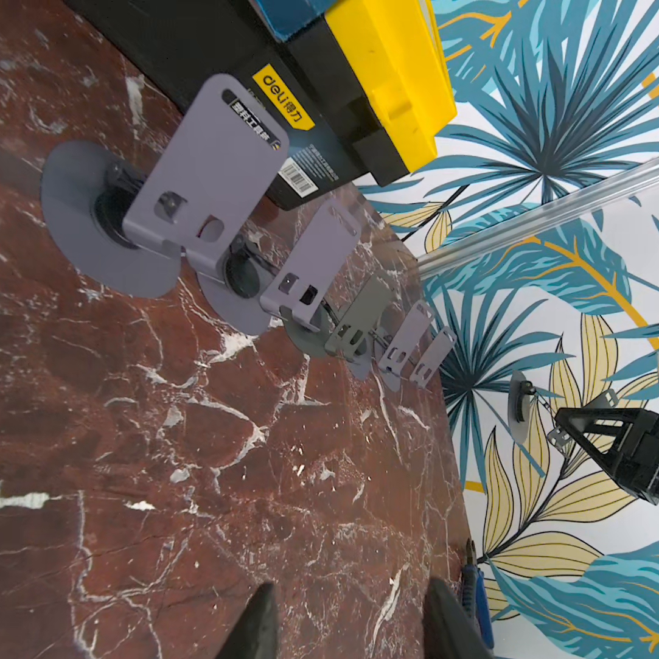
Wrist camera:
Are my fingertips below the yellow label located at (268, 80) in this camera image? Yes.
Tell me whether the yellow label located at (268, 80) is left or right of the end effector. The yellow label located at (268, 80)? left.
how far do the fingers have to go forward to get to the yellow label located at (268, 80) Roughly 27.6 cm.
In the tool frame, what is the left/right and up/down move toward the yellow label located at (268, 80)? You'd move 5.7 cm to the left and 12.5 cm up.
